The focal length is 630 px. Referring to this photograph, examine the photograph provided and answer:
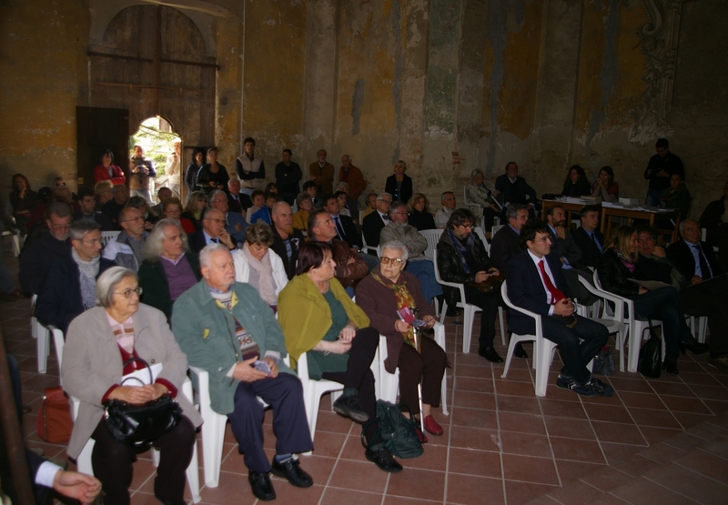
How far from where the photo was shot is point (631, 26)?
31.6 ft

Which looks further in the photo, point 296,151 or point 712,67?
point 296,151

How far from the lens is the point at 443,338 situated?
4.23m

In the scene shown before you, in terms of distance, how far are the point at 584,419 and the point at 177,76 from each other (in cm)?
865

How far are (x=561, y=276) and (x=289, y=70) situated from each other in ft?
25.4

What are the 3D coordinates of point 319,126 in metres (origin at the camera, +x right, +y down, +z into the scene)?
(-0.82, -2.33, 11.66)

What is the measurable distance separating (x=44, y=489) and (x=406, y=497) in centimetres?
167

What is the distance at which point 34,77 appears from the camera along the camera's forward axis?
9.03 m

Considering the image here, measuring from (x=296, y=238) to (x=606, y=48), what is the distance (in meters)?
7.00

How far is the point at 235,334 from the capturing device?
3375mm

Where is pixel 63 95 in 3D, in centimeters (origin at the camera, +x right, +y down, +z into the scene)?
(-445, -231, 930)

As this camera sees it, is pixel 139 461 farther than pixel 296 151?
No

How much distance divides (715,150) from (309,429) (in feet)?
26.4

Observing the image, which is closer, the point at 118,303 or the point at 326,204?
the point at 118,303

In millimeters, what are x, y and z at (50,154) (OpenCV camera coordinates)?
(-4634, -1453, 9297)

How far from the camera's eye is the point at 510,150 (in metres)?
10.6

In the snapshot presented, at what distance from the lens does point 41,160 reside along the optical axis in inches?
364

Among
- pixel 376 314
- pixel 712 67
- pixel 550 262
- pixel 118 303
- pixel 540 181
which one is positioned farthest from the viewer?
pixel 540 181

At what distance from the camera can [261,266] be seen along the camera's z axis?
4.46m

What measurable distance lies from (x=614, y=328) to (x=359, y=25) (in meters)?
7.82

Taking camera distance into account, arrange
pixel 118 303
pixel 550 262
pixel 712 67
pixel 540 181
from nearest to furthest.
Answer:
pixel 118 303
pixel 550 262
pixel 712 67
pixel 540 181

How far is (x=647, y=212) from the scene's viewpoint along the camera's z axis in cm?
759

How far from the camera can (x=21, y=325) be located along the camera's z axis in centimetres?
560
